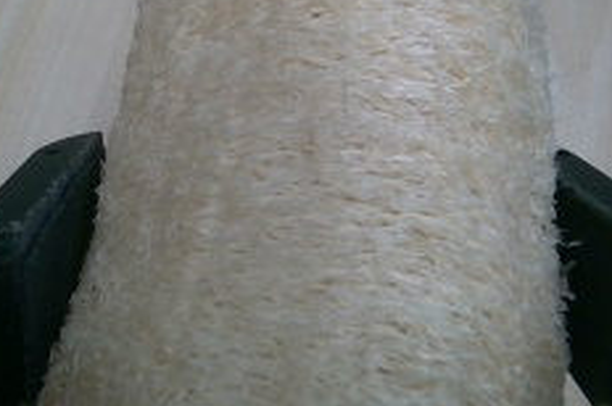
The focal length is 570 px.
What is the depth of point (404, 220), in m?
0.061
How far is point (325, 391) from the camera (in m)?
0.053
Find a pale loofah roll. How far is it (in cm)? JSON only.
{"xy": [317, 312], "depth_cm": 5.6}
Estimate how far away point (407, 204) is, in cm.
6.1
